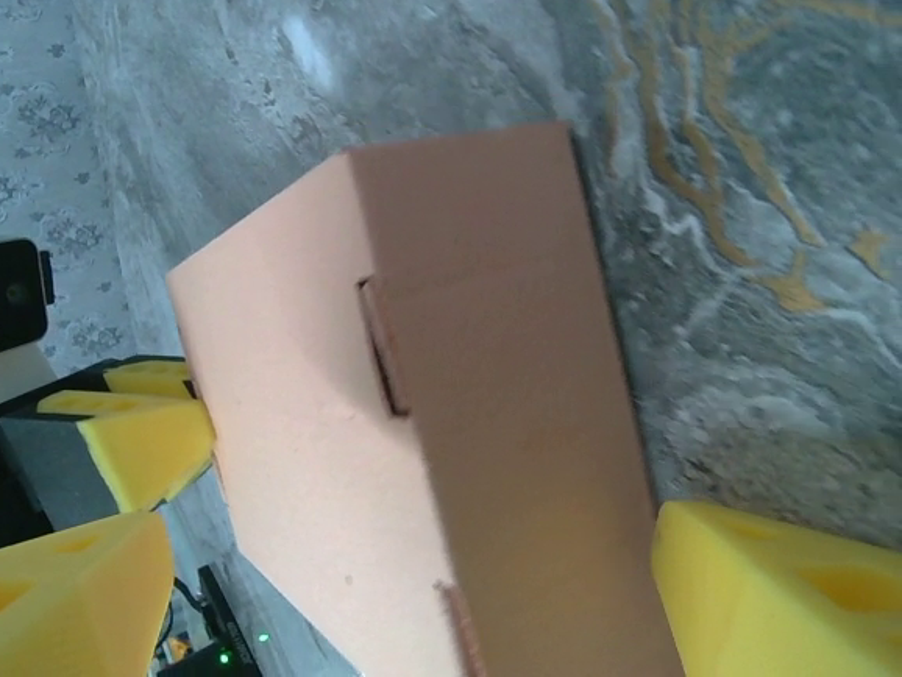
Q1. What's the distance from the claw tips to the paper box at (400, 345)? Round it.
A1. Around 0.03 meters

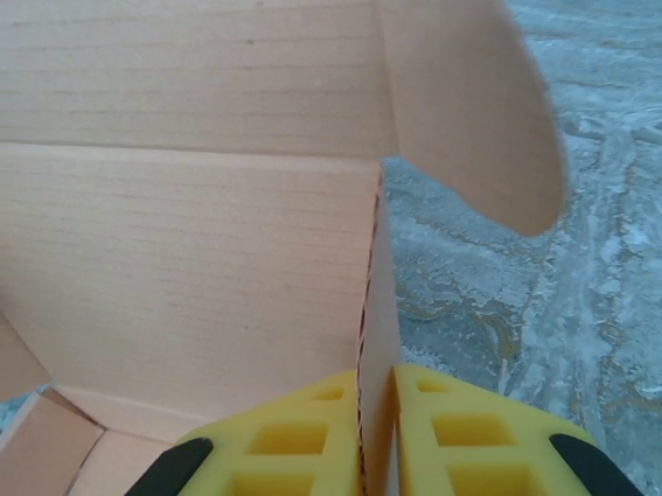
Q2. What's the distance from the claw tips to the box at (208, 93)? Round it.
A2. Around 0.07 meters

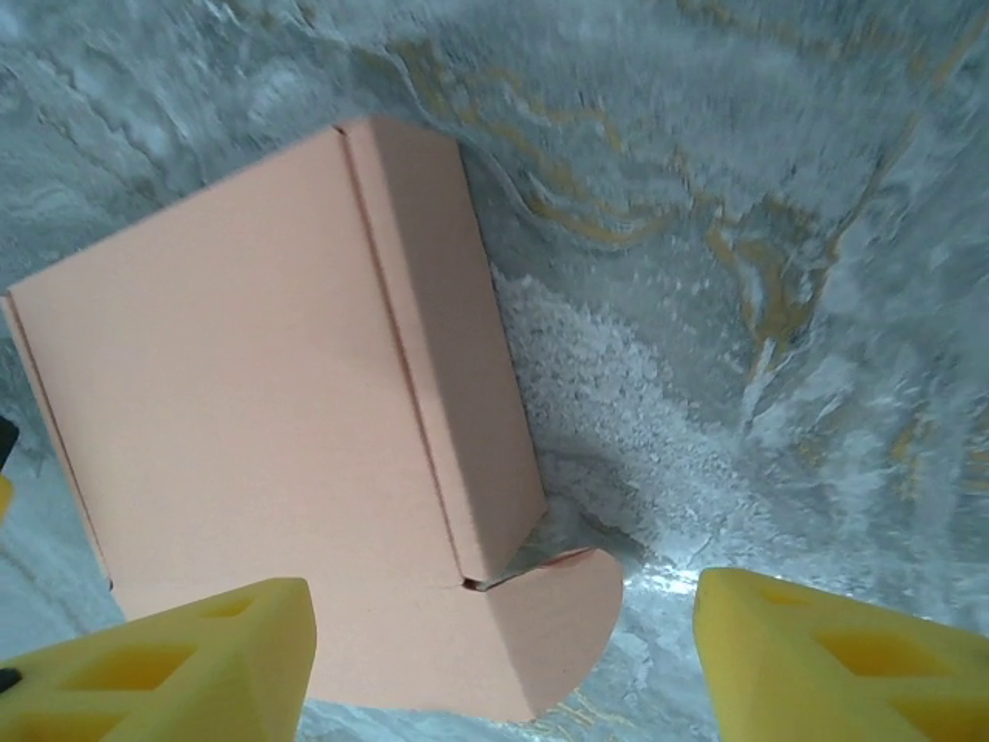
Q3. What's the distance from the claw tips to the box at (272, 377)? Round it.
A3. Around 0.08 meters

